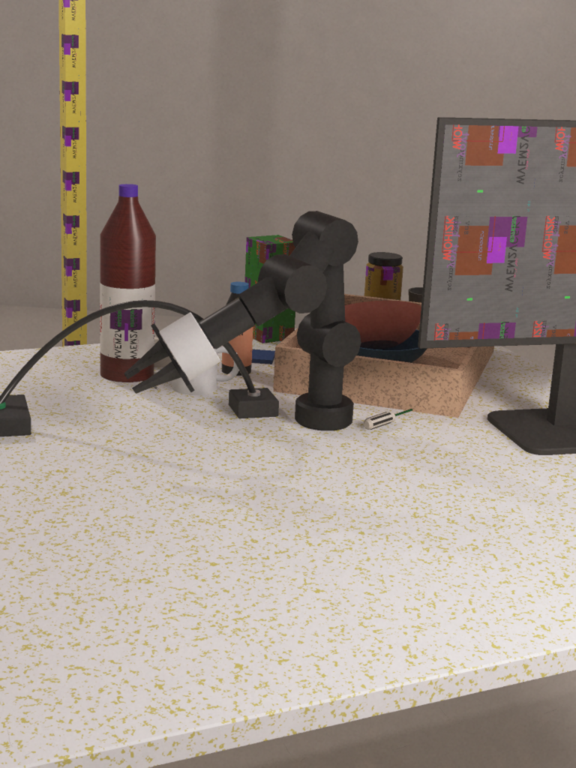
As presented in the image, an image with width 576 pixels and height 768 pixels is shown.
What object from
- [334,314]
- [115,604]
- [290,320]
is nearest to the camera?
[115,604]

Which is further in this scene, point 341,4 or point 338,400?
point 341,4

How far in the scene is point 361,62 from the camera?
4.660m

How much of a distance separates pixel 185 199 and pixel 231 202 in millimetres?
186

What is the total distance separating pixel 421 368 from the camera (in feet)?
6.074

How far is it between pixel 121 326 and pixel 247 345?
0.217 metres

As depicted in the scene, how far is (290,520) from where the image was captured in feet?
4.806

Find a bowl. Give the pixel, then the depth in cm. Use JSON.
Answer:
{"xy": [383, 322], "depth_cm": 200.8}

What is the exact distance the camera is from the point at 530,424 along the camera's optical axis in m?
1.812

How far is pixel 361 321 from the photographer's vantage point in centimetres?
201.1

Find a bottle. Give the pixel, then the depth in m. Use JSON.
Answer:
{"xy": [127, 284], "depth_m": 1.894}

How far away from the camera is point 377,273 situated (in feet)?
7.384

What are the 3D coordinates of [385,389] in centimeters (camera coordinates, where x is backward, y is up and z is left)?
(-187.8, -0.9, -15.3)

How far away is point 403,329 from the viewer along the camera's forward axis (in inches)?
79.98

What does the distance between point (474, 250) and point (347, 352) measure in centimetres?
23.5

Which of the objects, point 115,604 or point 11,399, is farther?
point 11,399

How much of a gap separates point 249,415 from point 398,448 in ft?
0.777

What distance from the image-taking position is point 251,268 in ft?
7.201

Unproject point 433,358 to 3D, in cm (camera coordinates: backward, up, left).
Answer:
(-214.5, 4.5, -25.9)
